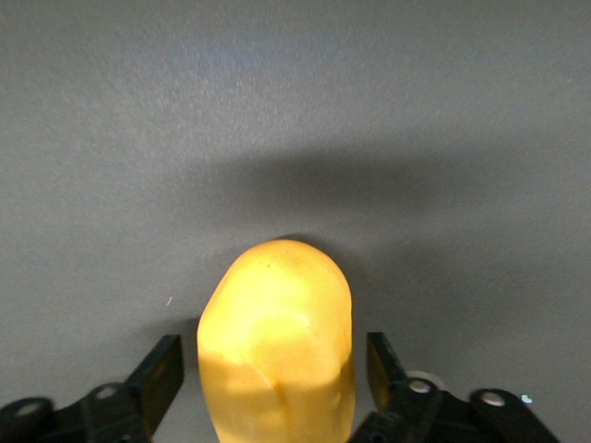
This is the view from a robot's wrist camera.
The distance from the camera to the potato at 278,341 is 0.108 metres.
Looking at the spot at 128,201 and the spot at 301,390, what sits nearer the lens is the spot at 301,390.
Between the spot at 504,144 and the spot at 252,278, the object deeper in the scene is the spot at 504,144.
The distance between the lens and the spot at 541,392 is 0.169 metres.
